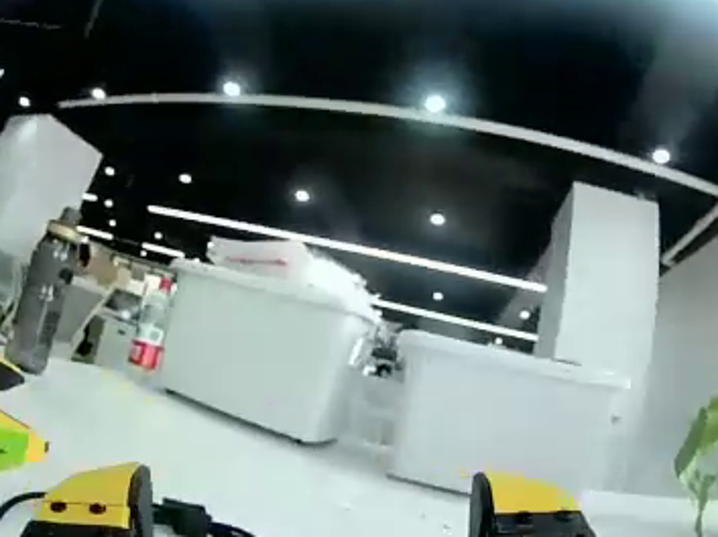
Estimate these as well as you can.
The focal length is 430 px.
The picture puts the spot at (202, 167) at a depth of 4.8 meters.
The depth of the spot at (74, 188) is 4.2 meters.
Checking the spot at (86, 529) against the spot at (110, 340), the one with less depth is the spot at (86, 529).
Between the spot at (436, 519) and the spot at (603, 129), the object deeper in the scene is the spot at (603, 129).
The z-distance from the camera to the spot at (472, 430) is 0.6 meters.
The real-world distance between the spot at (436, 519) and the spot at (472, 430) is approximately 0.2 meters.
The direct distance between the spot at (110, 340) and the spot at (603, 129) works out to 3.9 meters.
